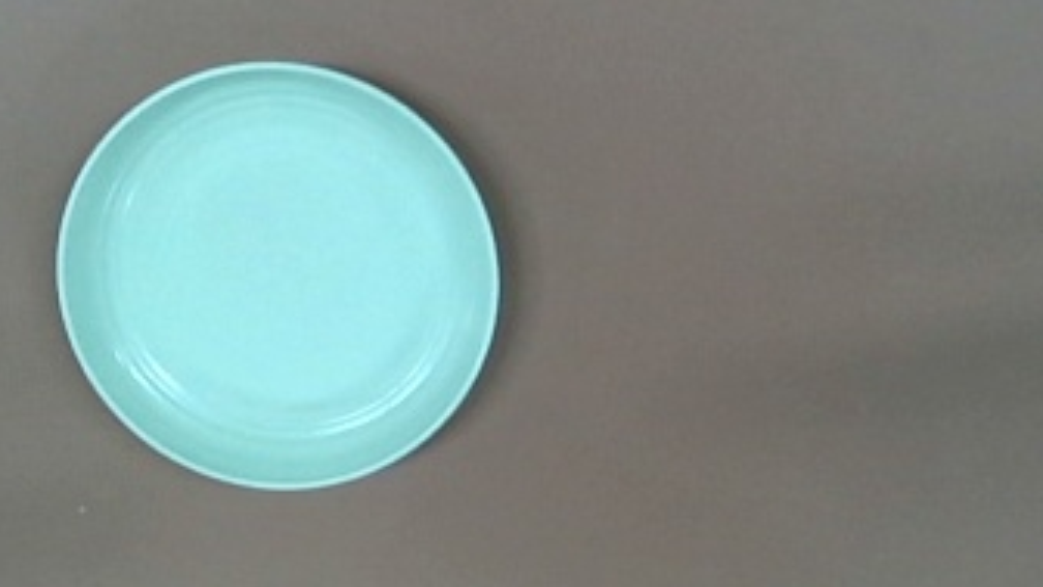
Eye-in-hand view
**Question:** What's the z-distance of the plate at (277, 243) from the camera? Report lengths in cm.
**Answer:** 55.7 cm.

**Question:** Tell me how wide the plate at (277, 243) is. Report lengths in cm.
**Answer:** 20.0 cm.

